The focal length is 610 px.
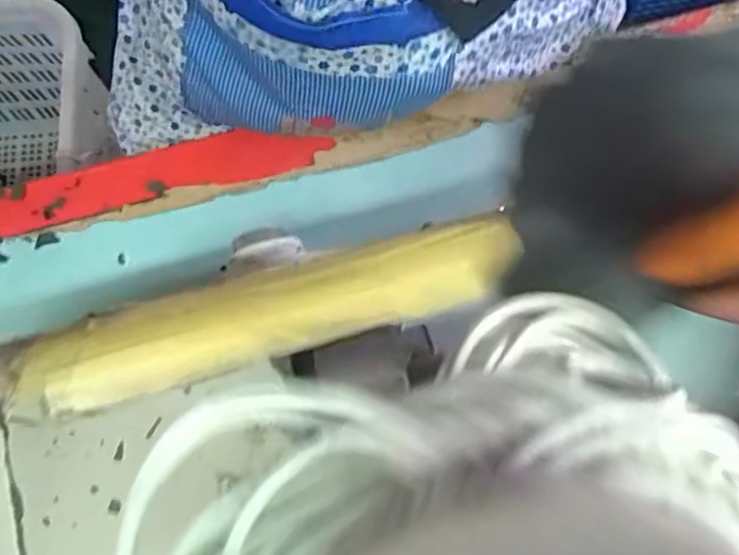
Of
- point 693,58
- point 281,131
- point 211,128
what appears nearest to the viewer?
point 693,58

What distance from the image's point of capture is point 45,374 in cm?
28.2

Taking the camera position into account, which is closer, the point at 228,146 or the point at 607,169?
the point at 607,169

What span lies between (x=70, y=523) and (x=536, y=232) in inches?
9.47

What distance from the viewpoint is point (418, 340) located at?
0.918 feet

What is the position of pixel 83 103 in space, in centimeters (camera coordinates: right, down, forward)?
(-45.1, -27.4, 96.9)

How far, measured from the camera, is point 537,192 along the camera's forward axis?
26.6 cm

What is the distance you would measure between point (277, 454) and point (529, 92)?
12.82 inches

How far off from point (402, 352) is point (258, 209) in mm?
208

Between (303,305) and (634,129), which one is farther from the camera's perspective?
(303,305)

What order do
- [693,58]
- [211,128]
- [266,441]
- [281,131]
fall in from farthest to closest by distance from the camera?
1. [211,128]
2. [281,131]
3. [266,441]
4. [693,58]

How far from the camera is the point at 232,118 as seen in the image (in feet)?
1.350

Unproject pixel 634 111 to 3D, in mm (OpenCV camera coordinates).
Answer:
(106, -67, 241)

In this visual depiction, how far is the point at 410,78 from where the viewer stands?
0.352 metres

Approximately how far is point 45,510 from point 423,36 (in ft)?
0.979

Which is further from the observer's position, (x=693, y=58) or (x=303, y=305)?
(x=303, y=305)

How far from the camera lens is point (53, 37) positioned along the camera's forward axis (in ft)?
3.562

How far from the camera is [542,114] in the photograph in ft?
0.858

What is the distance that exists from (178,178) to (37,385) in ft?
0.694

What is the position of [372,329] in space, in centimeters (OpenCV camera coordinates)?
(0.1, 2.4, 28.3)

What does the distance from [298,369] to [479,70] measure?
0.212 m

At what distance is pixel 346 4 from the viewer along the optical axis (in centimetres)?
31.9

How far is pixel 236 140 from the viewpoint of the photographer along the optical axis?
45.2 cm
